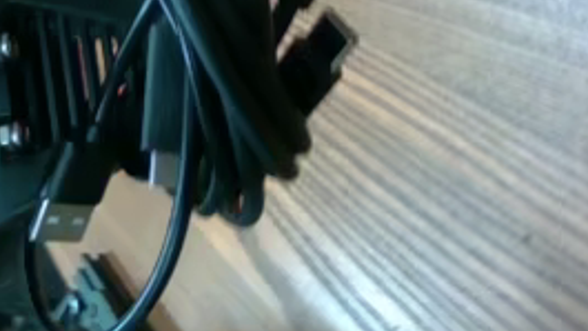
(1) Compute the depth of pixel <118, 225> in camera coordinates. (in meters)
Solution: Looks like 0.539 m.
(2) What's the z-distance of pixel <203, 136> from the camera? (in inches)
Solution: Around 5.7 in.
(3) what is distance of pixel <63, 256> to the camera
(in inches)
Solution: Roughly 24.0 in from the viewpoint.
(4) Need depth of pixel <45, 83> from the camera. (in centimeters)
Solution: 15.7 cm, roughly.
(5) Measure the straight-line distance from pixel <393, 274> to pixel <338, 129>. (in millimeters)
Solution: Just about 77 mm.
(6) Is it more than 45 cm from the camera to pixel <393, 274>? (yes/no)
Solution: No.
